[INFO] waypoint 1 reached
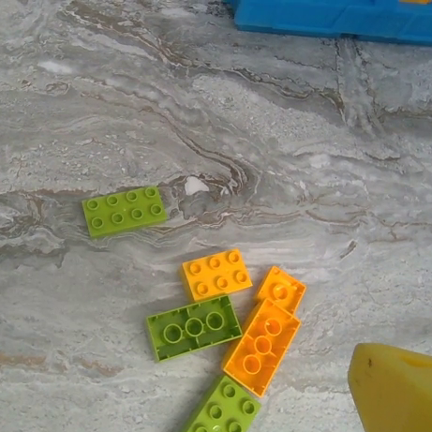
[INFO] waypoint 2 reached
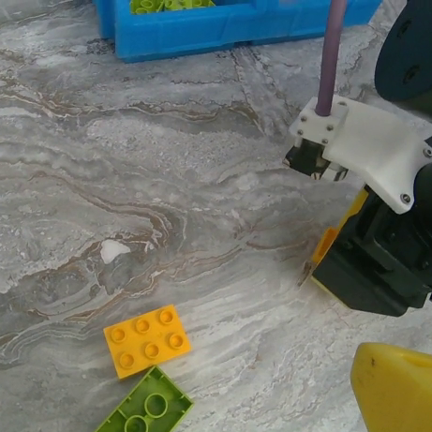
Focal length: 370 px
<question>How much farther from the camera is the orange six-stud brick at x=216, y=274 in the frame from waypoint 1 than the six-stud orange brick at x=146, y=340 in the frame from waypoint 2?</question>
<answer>51 millimeters</answer>
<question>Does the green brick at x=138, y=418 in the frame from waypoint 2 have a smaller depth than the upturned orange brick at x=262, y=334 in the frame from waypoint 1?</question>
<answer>yes</answer>
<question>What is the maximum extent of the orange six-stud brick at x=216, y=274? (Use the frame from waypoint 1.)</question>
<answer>around 51 millimeters</answer>
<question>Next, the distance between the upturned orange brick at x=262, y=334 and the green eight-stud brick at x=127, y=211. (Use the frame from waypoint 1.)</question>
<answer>around 140 millimeters</answer>
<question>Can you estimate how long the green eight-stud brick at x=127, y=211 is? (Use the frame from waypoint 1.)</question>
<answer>around 64 millimeters</answer>
